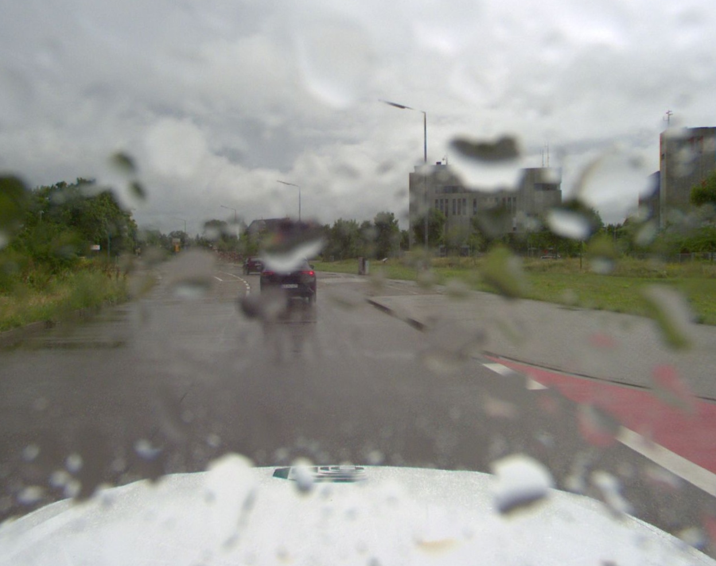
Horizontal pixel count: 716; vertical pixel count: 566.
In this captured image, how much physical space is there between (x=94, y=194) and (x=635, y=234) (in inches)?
2763

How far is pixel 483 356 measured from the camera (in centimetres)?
847

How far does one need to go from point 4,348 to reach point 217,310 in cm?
579

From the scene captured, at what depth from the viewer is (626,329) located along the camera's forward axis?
33.9ft

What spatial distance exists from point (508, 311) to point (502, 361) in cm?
563

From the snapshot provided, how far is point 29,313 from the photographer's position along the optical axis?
12137 mm

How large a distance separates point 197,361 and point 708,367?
21.8ft

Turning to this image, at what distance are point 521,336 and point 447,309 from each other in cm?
398

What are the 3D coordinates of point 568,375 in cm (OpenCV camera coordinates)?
(252, 110, 708)

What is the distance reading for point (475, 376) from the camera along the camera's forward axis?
7.04 metres

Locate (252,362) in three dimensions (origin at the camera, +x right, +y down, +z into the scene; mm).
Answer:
(-1532, 1100, 7821)

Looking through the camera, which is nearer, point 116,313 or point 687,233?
point 116,313

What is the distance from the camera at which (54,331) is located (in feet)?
43.4

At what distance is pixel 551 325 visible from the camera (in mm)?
10960

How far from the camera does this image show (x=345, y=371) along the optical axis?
7.19m

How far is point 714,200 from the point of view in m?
28.7

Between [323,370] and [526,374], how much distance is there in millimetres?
2548

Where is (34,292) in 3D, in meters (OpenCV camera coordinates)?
(-9.79, 0.27, 15.98)

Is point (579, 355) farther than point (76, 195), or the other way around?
point (76, 195)

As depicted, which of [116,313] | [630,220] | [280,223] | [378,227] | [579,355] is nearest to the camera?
[579,355]

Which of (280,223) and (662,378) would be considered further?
(280,223)

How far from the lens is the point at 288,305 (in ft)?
54.5

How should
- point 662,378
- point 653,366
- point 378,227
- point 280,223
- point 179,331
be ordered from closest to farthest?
point 662,378
point 653,366
point 179,331
point 280,223
point 378,227
